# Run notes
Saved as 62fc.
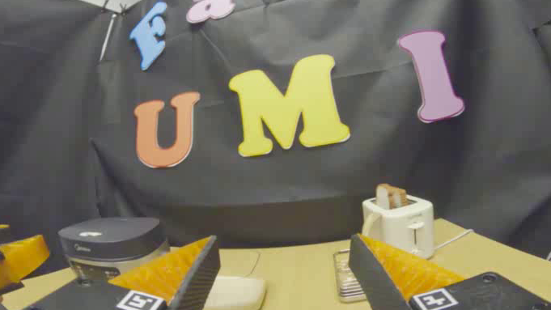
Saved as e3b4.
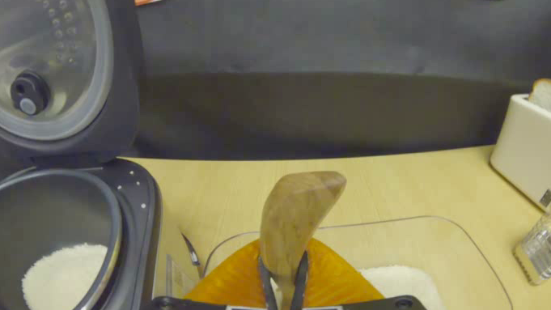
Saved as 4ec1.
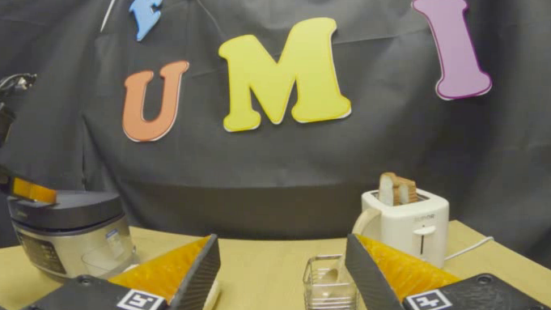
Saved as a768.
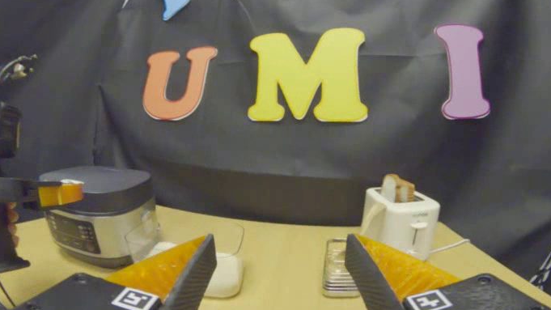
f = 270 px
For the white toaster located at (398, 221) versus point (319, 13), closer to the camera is the white toaster located at (398, 221).
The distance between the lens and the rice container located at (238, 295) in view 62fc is 0.47 m.
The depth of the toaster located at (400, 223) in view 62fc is 0.50 m.
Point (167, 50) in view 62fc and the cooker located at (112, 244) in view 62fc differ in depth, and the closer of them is the cooker located at (112, 244) in view 62fc.
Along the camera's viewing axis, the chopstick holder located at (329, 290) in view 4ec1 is 0.29 m out.
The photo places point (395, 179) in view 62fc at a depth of 0.72 m.
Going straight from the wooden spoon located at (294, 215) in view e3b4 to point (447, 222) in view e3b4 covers 0.32 m.
